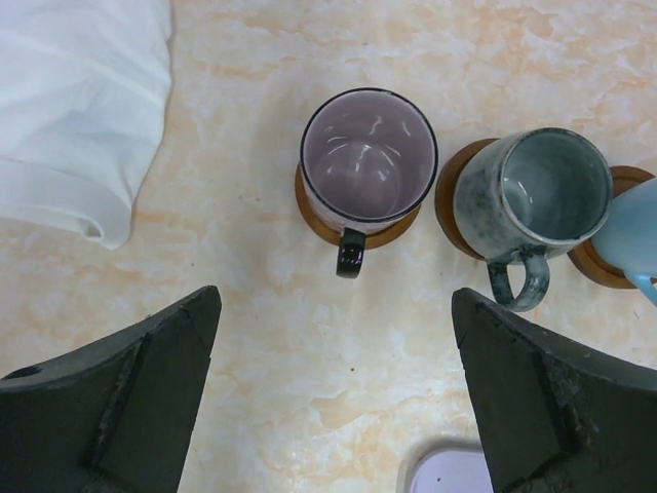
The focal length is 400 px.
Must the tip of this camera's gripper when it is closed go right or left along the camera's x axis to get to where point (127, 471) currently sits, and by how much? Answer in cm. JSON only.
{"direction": "left", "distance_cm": 4.5}

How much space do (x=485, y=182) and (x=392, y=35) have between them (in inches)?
7.30

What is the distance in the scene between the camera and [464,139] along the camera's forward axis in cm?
36.0

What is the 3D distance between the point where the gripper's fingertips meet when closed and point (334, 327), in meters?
0.19

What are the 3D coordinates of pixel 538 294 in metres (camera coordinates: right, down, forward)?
(0.135, 0.031, 0.262)

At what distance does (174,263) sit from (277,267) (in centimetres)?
8.5

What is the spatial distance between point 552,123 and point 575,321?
18.1cm

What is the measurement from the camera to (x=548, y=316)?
1.137ft

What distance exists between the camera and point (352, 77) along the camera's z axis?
0.36m

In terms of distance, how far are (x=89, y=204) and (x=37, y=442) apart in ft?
0.89

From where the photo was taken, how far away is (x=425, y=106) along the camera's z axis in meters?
0.36

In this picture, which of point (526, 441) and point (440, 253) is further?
point (440, 253)

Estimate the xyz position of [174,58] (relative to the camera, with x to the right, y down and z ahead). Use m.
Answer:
(-0.141, -0.167, 0.350)

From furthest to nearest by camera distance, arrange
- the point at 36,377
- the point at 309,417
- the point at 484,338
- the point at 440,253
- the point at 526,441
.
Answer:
1. the point at 440,253
2. the point at 309,417
3. the point at 484,338
4. the point at 526,441
5. the point at 36,377

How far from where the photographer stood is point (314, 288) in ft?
1.10

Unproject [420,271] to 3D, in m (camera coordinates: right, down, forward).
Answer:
(0.074, 0.021, 0.344)

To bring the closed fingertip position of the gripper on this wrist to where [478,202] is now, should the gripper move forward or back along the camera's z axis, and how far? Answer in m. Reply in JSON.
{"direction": "forward", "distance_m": 0.127}

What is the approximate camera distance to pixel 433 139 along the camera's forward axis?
257mm

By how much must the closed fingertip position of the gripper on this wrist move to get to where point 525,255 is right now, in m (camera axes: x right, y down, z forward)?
(0.128, -0.014, 0.120)

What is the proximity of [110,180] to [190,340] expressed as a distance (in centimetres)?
24.5

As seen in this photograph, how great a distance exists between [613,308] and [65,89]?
1.620 feet

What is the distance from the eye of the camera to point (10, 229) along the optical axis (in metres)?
0.32

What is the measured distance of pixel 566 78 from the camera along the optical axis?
0.37m

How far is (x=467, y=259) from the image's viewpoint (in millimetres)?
347

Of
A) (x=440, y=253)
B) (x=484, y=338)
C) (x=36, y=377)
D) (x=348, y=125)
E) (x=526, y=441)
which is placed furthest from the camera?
(x=440, y=253)

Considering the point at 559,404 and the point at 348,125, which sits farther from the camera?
the point at 348,125

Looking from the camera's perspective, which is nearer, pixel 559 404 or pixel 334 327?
pixel 559 404
